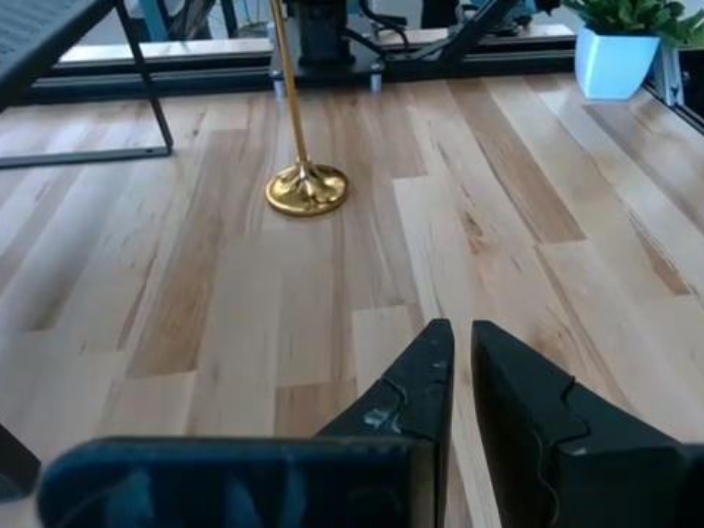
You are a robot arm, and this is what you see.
> the white pot at x=613, y=56, width
A: 2.9 inches
B: 0.6 inches
C: 1.4 inches
A
> How far off is the brass holder at x=307, y=189 from whoever took this picture?
A: 14.9 inches
B: 8.7 inches
A
> What is the distance between the camera and the white pot at x=613, y=56?
A: 65.5 inches
B: 35.1 inches
C: 18.8 inches
C
